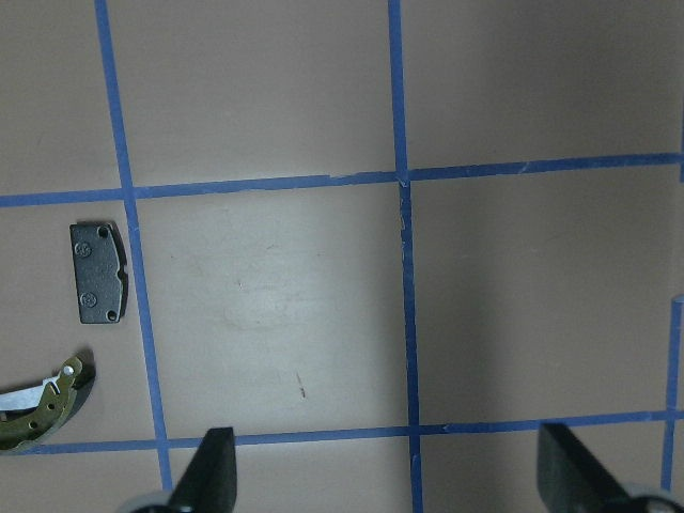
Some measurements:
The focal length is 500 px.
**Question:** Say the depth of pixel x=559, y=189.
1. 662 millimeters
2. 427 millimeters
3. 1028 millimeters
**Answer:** 2. 427 millimeters

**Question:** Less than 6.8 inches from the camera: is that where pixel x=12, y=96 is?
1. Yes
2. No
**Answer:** 2. No

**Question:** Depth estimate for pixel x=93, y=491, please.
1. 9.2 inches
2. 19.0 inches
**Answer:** 2. 19.0 inches

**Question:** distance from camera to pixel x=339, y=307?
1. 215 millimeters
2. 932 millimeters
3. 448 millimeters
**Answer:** 3. 448 millimeters

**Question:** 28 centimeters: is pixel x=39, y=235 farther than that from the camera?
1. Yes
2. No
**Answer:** 1. Yes

